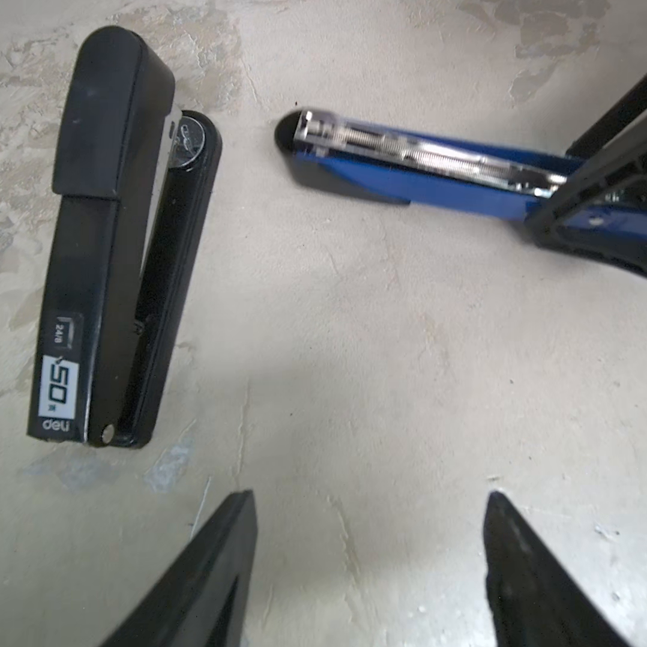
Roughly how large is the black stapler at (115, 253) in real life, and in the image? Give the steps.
Physical size ≈ 13.8 cm
Endpoints: (74, 441), (158, 57)
Apparent size = √((158 - 74)² + (441 - 57)²) = 393 px
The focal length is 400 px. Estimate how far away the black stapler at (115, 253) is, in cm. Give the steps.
Depth = focal length × physical size / apparent size = 400 × 13.8 / 393 = 14.0 cm
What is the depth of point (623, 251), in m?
0.15
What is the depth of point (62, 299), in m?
0.14
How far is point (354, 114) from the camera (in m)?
0.21
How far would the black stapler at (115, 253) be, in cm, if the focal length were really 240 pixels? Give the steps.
Depth = focal length × physical size / apparent size = 240 × 13.8 / 393 = 8.4 cm
